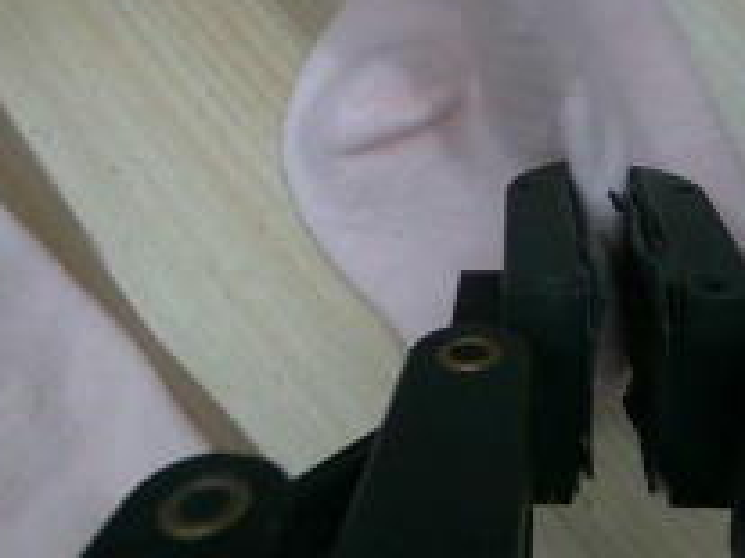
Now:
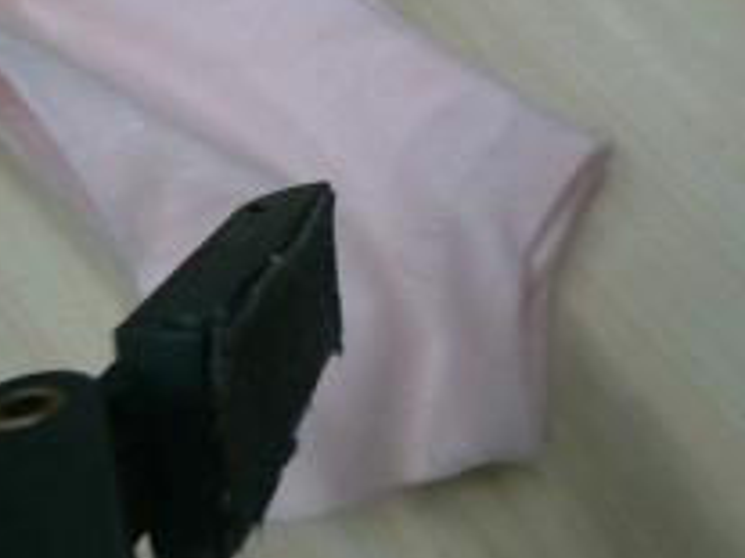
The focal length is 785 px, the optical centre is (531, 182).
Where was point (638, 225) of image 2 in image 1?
hidden
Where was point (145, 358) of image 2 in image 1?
on the gripper
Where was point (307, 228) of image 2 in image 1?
on the gripper
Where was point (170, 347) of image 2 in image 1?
on the gripper
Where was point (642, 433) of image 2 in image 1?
out of view
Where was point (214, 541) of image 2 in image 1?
on the gripper
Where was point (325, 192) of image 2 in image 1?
on the gripper
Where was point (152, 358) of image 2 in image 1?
on the gripper
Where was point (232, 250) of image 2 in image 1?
on the gripper
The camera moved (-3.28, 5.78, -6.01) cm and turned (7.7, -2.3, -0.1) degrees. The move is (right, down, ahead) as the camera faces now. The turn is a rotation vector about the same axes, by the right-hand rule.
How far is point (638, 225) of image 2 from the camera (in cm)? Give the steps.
In image 1: hidden, so can't triangulate
Estimated depth ≈ 16.4 cm
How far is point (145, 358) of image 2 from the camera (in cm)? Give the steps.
In image 1: it moves with the camera, so can't triangulate
Estimated depth ≈ 6.5 cm
